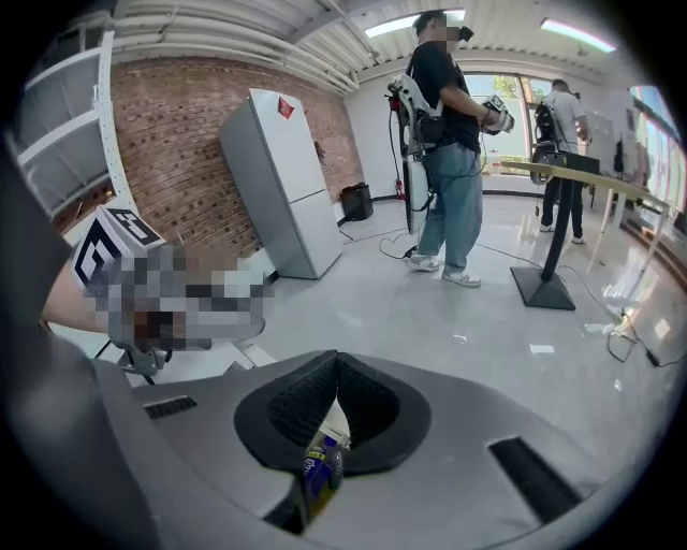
Query: From where the camera sits, does the spot at 441,240 lie nearer than the spot at 424,349?
Result: no
Query: Would the spot at 469,262 be farther from the viewpoint than the spot at 435,297?
Result: yes
Query: What's the spatial distance between the spot at 435,297 and the spot at 308,152? Measure in millimetres. Just the number.
Result: 1373
Query: How far is the spot at 304,343 located from the spot at 469,262? Measure in millimetres. Just the number.
Result: 1274
Query: Distance from the spot at 383,191 to the spot at 441,240? Measure in millimetres. Just the number.
Result: 2964
Query: which of the spot at 308,152 and the spot at 304,343 does the camera see from farther away
Result: spot at 308,152
